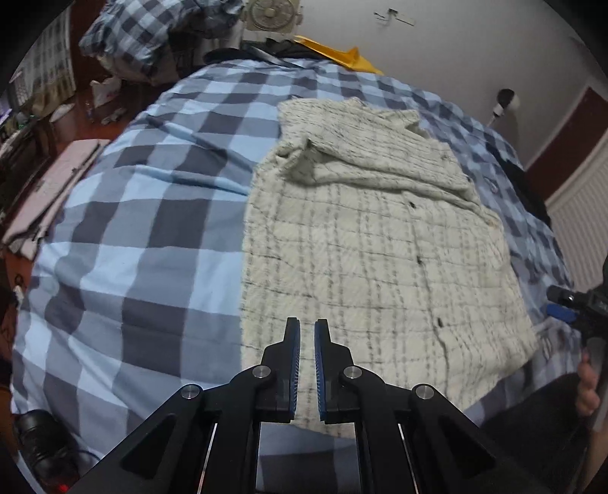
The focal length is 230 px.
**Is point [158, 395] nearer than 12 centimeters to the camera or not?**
no

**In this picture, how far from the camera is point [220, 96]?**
roughly 45 centimeters

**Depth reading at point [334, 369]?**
roughly 8 centimeters

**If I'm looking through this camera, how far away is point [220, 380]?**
roughly 20 centimeters

